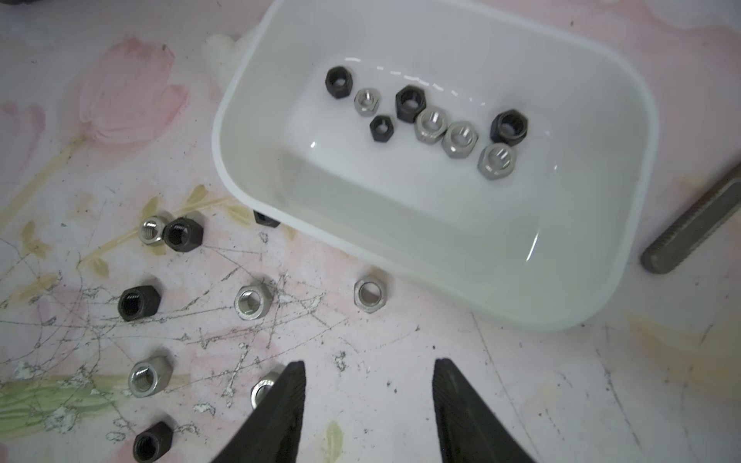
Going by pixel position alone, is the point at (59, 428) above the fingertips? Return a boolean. false
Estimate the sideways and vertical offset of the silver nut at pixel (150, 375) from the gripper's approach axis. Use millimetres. 170 millimetres left, 98 millimetres down
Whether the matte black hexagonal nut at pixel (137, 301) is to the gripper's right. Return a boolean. false
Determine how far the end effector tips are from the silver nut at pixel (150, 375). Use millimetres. approx. 208 millimetres
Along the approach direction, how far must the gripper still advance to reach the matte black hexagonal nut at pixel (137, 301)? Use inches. approx. 3.9 inches
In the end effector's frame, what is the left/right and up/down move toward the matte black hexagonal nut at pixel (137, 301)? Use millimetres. 187 millimetres left, 55 millimetres down
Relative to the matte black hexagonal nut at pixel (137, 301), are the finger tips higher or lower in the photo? lower
